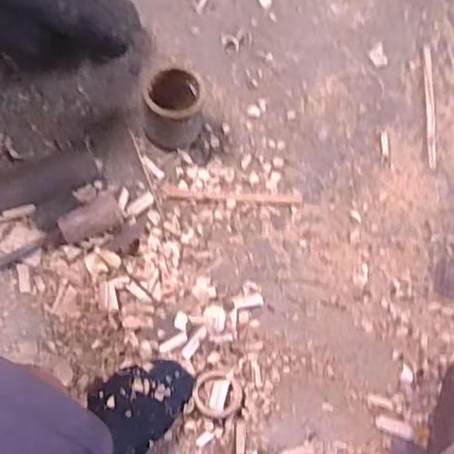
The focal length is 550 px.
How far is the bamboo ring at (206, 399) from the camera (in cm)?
72.2
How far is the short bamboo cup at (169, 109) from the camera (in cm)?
75.0
